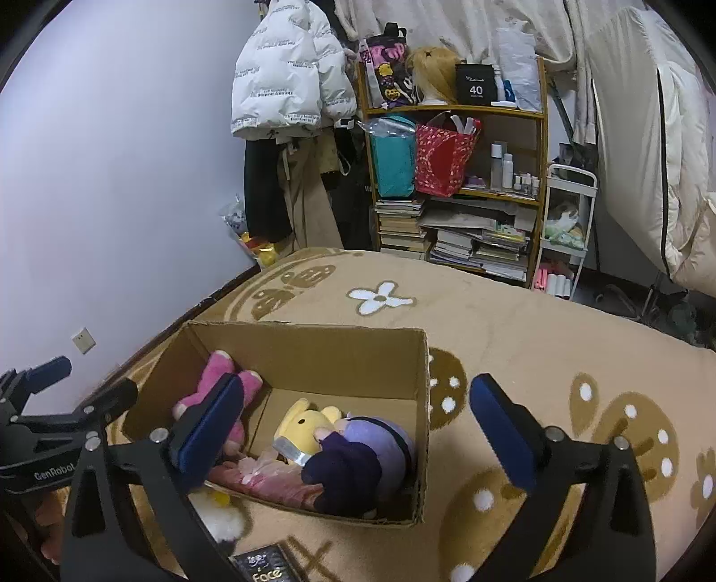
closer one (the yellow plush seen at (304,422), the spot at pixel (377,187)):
yellow plush seen at (304,422)
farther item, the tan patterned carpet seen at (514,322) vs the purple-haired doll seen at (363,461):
tan patterned carpet
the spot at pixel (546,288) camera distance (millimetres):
917
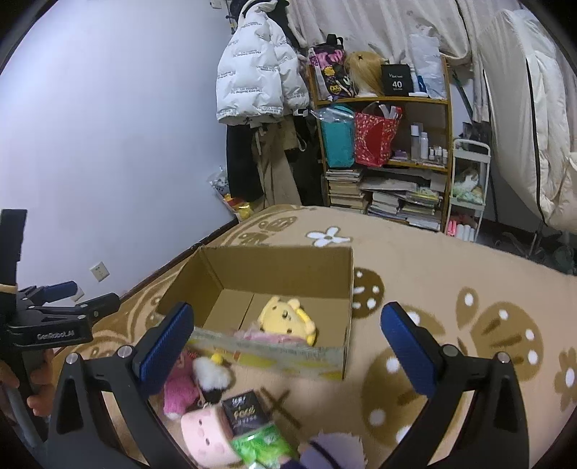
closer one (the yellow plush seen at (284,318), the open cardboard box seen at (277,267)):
yellow plush
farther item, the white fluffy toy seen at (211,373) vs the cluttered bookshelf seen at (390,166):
cluttered bookshelf
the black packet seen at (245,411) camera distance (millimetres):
203
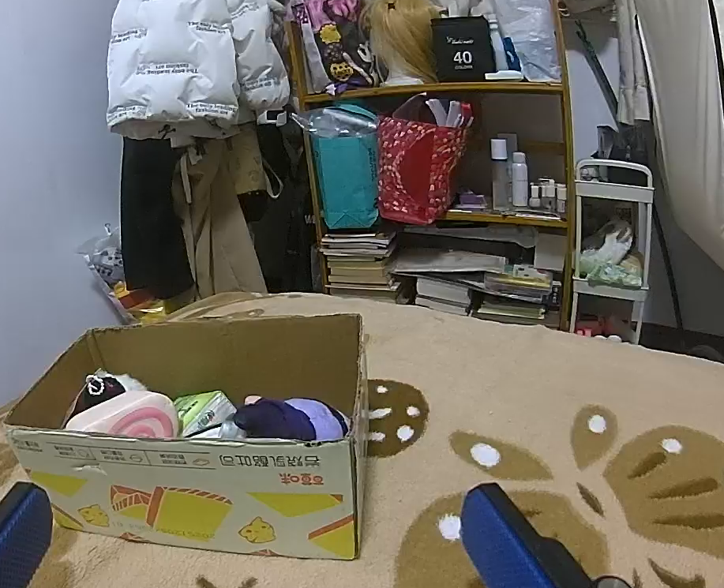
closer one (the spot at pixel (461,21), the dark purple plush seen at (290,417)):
dark purple plush seen at (290,417)
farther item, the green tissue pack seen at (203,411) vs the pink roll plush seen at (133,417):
green tissue pack
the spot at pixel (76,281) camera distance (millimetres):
1255
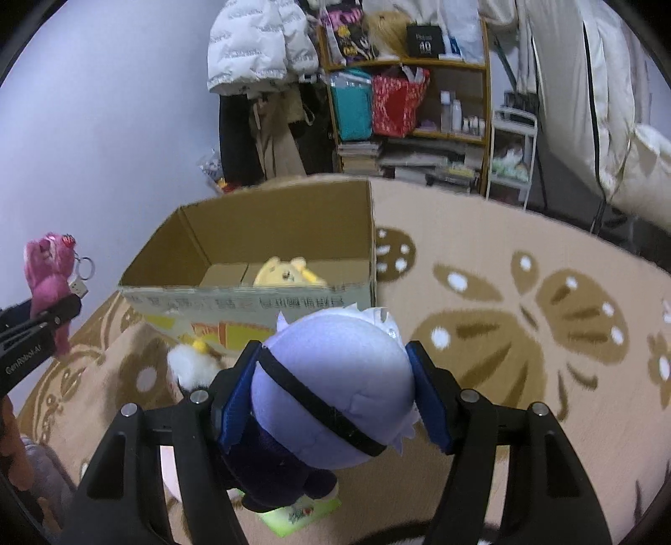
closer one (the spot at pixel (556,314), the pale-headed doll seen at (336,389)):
pale-headed doll seen at (336,389)
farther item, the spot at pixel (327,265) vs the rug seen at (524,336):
spot at pixel (327,265)
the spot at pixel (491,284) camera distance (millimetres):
269
